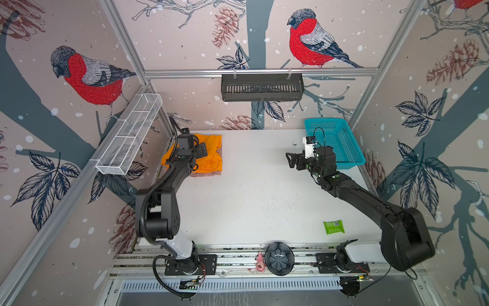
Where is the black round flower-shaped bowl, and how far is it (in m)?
(280, 259), 0.748 m
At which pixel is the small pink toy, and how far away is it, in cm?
(260, 264), 71.4 cm
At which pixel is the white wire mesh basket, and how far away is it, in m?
(119, 156), 0.714 m
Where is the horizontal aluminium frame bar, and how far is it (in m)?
(224, 72), 0.954 m
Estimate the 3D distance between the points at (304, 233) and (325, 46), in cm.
87.3
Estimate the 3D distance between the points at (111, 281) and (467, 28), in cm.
149.1
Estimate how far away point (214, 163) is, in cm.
102.3
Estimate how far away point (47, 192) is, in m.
0.52
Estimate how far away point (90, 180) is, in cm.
60.5
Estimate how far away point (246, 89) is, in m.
1.07
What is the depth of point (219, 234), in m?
0.83
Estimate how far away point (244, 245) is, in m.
0.81
